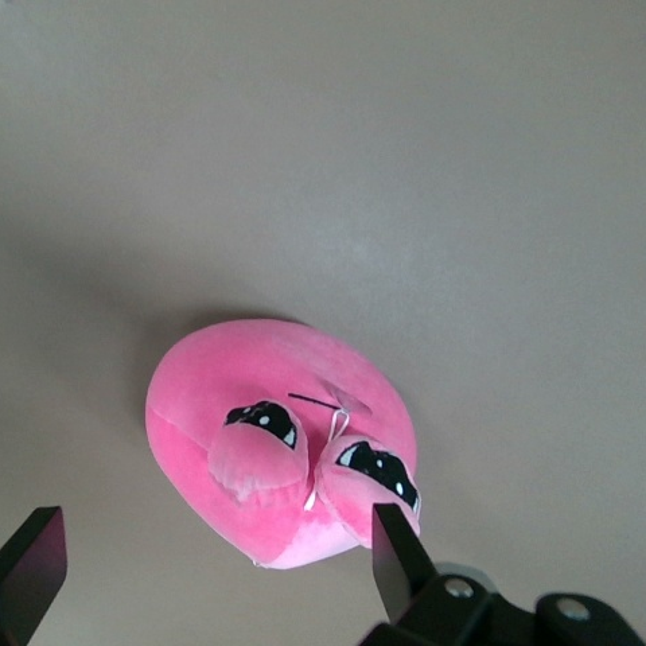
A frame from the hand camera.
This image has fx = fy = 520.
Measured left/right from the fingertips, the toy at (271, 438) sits twenty millimetres to the right.
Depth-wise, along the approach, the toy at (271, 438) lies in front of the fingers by seventy-seven millimetres.
